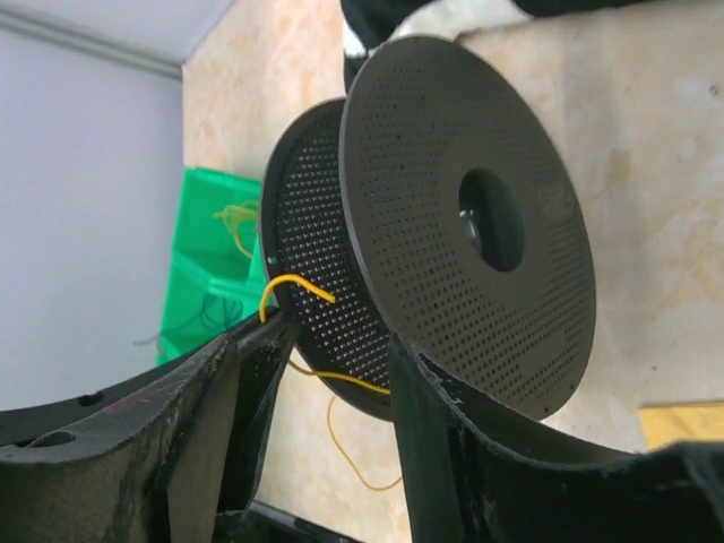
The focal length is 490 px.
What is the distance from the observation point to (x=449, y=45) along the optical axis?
0.258 m

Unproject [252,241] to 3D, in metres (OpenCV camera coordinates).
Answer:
(-0.135, -0.037, 0.597)

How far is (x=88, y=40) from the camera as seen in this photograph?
79.4cm

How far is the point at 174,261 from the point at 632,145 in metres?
0.531

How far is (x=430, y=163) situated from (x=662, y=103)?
161 mm

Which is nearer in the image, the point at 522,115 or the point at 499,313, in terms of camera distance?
the point at 499,313

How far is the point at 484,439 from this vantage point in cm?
7.2

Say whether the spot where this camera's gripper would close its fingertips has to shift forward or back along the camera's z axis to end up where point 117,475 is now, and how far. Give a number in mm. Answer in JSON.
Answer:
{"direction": "back", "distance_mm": 92}

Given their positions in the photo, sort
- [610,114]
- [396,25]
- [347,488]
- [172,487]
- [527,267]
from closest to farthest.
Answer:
[172,487]
[527,267]
[610,114]
[396,25]
[347,488]

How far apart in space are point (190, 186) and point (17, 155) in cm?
33.3

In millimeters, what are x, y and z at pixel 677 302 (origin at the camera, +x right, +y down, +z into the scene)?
(173, 17, 281)

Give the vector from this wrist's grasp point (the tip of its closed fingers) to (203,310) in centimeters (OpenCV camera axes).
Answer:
(-20.7, 3.3, 51.8)

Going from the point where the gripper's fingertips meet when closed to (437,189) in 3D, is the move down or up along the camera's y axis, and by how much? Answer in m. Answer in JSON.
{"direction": "up", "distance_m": 0.059}

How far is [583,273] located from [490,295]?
77 millimetres

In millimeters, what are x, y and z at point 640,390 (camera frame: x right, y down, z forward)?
(160, 69, 292)

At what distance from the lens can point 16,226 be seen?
2.282ft

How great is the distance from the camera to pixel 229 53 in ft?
2.380

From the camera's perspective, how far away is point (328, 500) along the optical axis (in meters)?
0.494

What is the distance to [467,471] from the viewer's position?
0.231 feet

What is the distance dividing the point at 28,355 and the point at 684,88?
2.663 ft

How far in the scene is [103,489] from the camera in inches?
2.05

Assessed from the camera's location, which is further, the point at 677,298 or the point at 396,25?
the point at 396,25

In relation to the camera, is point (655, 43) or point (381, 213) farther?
point (655, 43)

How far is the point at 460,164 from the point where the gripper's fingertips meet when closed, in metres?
0.134

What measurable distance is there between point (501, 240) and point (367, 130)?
0.310ft

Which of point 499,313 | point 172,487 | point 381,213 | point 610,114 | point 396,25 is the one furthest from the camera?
point 396,25

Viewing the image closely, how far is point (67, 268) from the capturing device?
733 mm
